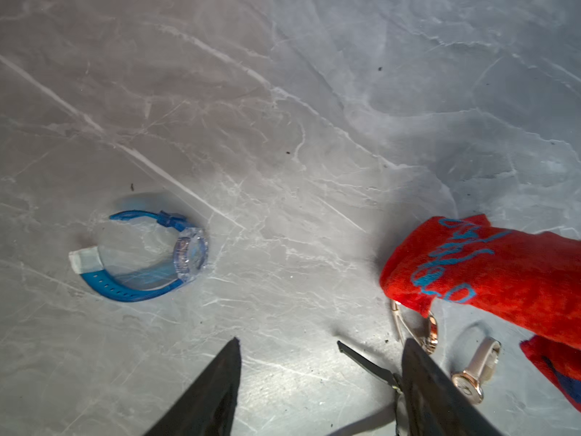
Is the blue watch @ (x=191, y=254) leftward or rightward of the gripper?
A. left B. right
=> A
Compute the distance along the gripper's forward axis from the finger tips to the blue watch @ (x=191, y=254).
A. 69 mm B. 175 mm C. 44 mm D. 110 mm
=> D
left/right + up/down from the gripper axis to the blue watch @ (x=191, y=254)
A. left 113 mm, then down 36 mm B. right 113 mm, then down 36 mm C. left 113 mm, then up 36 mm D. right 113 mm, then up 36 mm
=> A
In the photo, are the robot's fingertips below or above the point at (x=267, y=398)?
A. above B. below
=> A
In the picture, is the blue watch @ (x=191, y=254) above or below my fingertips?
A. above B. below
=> A
